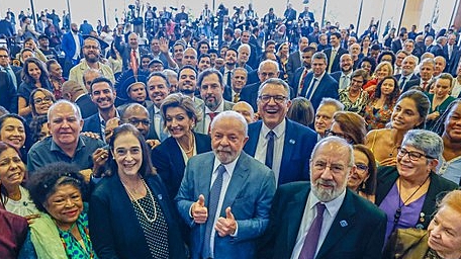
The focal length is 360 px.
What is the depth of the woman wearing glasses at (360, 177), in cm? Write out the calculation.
Edge pixels: (363, 144), (360, 196)
Real size ≈ 32.2 cm
Size in pixels = sqrt((363 - 360)^2 + (196 - 144)^2) = 52 px
Depth = focal length * real size / size in pixels = 360 * 32.2 / 52 = 222.9 cm
